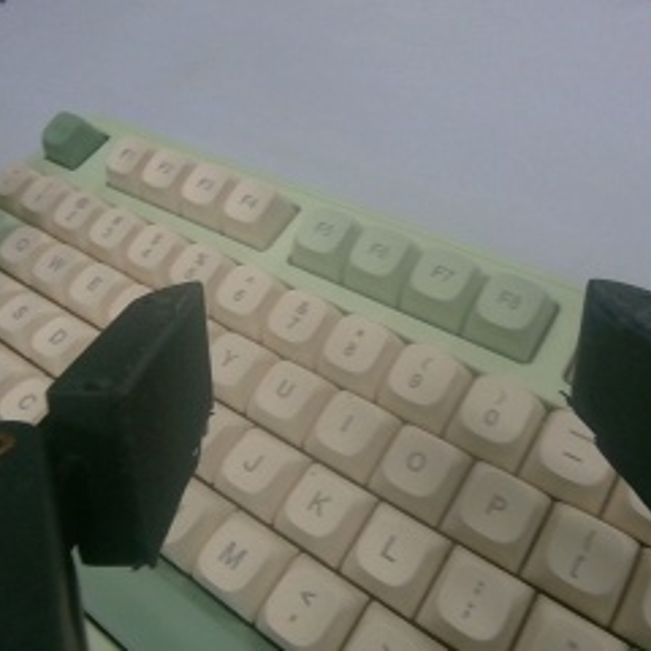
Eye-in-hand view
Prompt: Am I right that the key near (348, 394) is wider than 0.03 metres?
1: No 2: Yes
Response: 1

